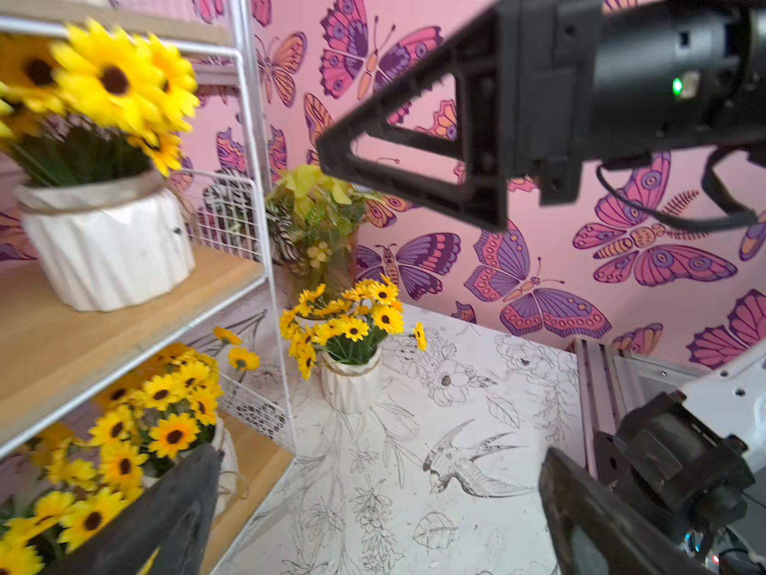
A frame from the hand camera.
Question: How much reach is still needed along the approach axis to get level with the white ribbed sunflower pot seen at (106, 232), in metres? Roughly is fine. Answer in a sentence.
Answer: In the pointing direction, the distance still to close between the jaws and the white ribbed sunflower pot seen at (106, 232) is 0.13 metres.

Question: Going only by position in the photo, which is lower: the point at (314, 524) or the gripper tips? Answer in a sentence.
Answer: The point at (314, 524) is lower in the photo.

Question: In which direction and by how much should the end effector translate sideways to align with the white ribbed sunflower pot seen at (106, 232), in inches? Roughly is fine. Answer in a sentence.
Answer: The lateral move that lines the hand up with the white ribbed sunflower pot seen at (106, 232) is 7 inches to the left.

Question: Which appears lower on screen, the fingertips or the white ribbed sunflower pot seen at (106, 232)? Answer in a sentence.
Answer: In the frame, the fingertips appear lower than the white ribbed sunflower pot seen at (106, 232).

